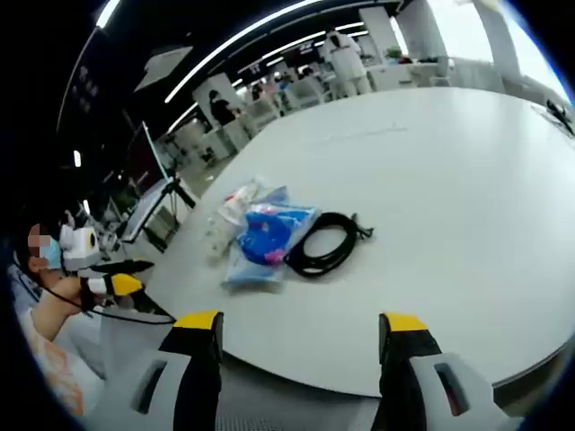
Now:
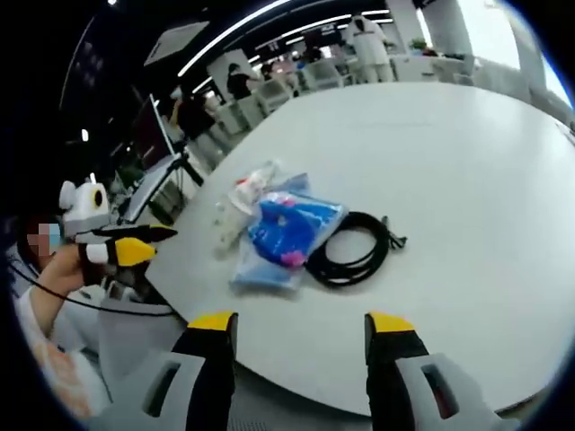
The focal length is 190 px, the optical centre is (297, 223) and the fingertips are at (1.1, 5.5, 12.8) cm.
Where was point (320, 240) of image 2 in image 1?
[296, 238]
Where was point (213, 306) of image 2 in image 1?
[208, 307]
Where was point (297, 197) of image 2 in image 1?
[278, 207]
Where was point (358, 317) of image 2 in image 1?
[334, 301]
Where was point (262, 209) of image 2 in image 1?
[248, 219]
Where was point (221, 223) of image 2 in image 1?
[212, 233]
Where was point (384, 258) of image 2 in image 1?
[353, 247]
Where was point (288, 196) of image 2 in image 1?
[270, 206]
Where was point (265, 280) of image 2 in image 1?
[253, 277]
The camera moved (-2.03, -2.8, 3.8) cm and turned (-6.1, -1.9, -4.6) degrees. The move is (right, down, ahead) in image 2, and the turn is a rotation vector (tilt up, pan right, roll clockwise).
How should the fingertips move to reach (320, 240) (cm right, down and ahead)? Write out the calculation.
Same point in image 1: (296, 238)
Lens distortion: small
Without the rotation = (296, 238) rotated by (6.1, 1.9, 4.6) degrees = (302, 218)
Shift in y = 218 - 240 = -22 px
Pixels from centre = 218 - 223 = -5 px
Depth = (focal length * move down - pixels from centre * move ahead) / shift = (190 * (-2.8) - (-5) * 3.8) / (-22) = (-532 - (-19)) / (-22) = -513 / (-22) = 23.3 cm
Right of the camera = (x - centre x) * depth / focal length = (320 - 297) * 23.3 / 190 = 2.8 cm
Down from the camera = (y - centre y) * depth / focal length = (240 - 223) * 23.3 / 190 = 2.1 cm
Offset = (right, down, depth) - fingertips = (2.8, 2.1, 23.3) - (1.1, 5.5, 12.8) = (1.7, -3.4, 10.5) cm
Between the fingers? no
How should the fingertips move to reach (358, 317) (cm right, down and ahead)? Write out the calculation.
Same point in image 1: (334, 301)
Lens distortion: too large to triangulate
Estimated depth ≈ 18.1 cm
Right of the camera ≈ 6.6 cm
Down from the camera ≈ 10.2 cm
Offset = (right, down, depth) - fingertips = (6.6, 10.2, 18.1) - (1.1, 5.5, 12.8) = (5.5, 4.7, 5.3) cm
Between the fingers? no
